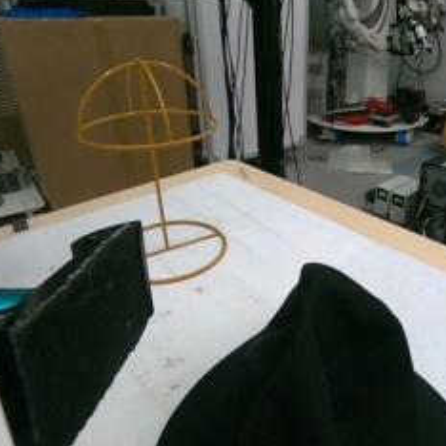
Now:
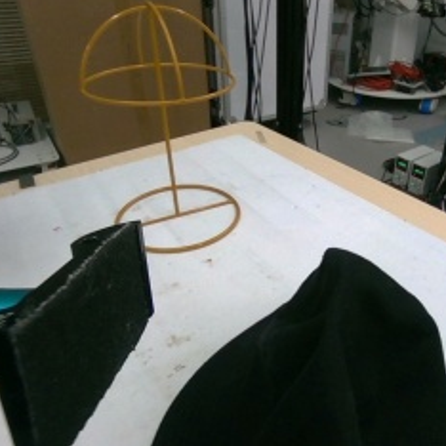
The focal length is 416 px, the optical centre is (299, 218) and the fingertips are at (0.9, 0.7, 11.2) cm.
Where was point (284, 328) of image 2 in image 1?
[268, 335]
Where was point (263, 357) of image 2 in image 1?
[252, 363]
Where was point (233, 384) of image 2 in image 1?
[226, 396]
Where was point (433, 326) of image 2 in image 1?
[398, 325]
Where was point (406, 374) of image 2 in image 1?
[377, 368]
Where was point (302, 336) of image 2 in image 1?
[282, 337]
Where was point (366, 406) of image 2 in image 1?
[344, 398]
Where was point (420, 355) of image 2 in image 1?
[388, 351]
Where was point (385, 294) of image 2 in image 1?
[354, 298]
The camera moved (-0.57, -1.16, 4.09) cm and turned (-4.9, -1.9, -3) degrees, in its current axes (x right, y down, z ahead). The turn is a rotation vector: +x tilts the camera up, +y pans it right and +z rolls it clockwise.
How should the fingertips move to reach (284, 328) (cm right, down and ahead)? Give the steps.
Same point in image 1: (268, 335)
Lens distortion: small
Corrected for the turn = (268, 335) rotated by (4.9, 1.9, 3) degrees = (277, 296)
Shift in y = 296 - 328 = -32 px
Pixels from centre = 296 - 218 = 78 px
Depth = (focal length × move down - pixels from centre × move ahead) / shift = (416 × (-1.16) - 78 × 4.09) / (-32) = (-482.56 - 319.02) / (-32) = -801.58 / (-32) = 25.0 cm
Right of the camera = (x - centre x) × depth / focal length = (284 - 299) × 25.0 / 416 = -0.9 cm
Down from the camera = (y - centre y) × depth / focal length = (328 - 218) × 25.0 / 416 = 6.6 cm
From the fingertips = (right, down, depth) - fingertips = (-0.9, 6.6, 25.0) - (0.9, 0.7, 11.2) = (-1.8, 5.9, 13.8) cm
Between the fingers? no
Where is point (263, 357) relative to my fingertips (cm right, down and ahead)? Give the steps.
Same point in image 1: (252, 363)
Lens distortion: small
Corrected for the turn = (252, 363) rotated by (4.9, 1.9, 3) degrees = (261, 322)
Shift in y = 322 - 357 = -35 px
Pixels from centre = 322 - 218 = 104 px
Depth = (focal length × move down - pixels from centre × move ahead) / shift = (416 × (-1.16) - 104 × 4.09) / (-35) = (-482.56 - 425.36) / (-35) = -907.92 / (-35) = 25.9 cm
Right of the camera = (x - centre x) × depth / focal length = (263 - 299) × 25.9 / 416 = -2.2 cm
Down from the camera = (y - centre y) × depth / focal length = (357 - 218) × 25.9 / 416 = 8.7 cm
From the fingertips = (right, down, depth) - fingertips = (-2.2, 8.7, 25.9) - (0.9, 0.7, 11.2) = (-3.1, 8.0, 14.7) cm
Between the fingers? no
